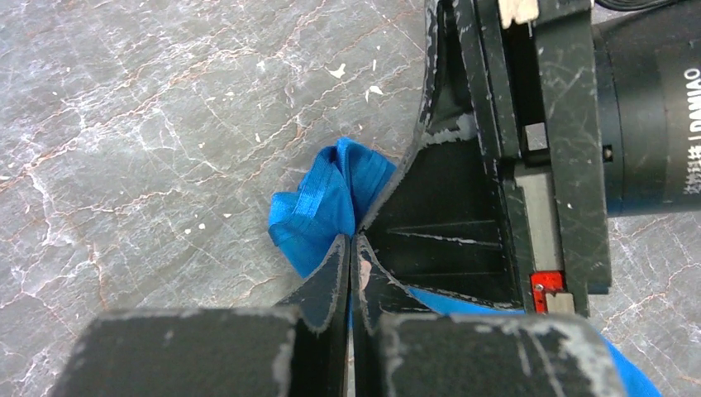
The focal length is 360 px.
Between the spot at pixel x=151, y=289 and the spot at pixel x=224, y=264, what's the distance? Report lengths in m. Number only.
=> 0.036
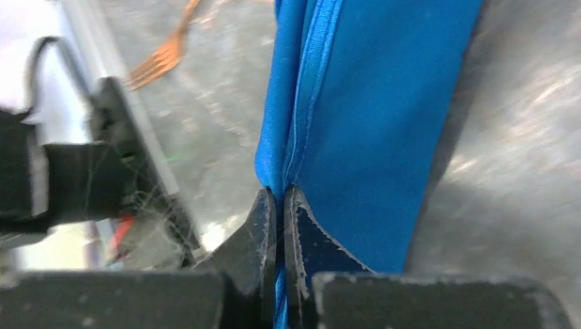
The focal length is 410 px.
Between the spot at pixel x=239, y=271 and the spot at pixel x=185, y=134, what's the distance? Report lengths in m. Number only.
=> 0.235
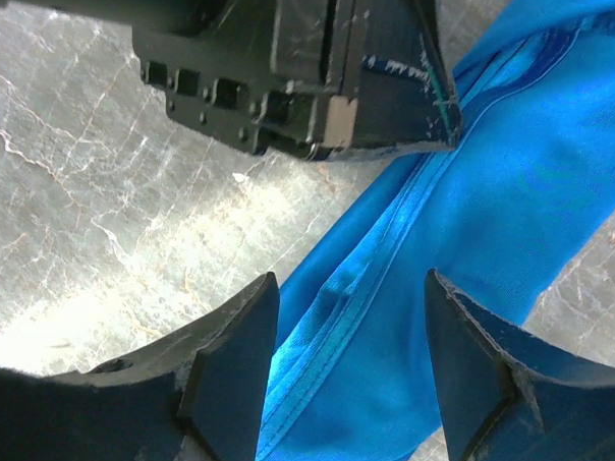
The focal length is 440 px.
Between the spot at pixel x=367, y=454 and the spot at pixel x=189, y=165, what's the distance? Report lengths in m. Number only.
=> 0.141
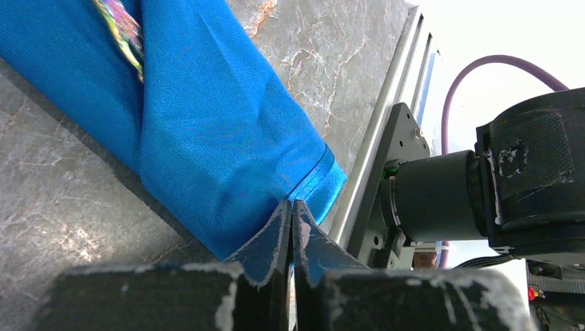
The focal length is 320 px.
Between the spot at pixel x=149, y=184 and the spot at pixel x=205, y=127, what's the distance? Report lengths in m. Number only.
=> 0.030
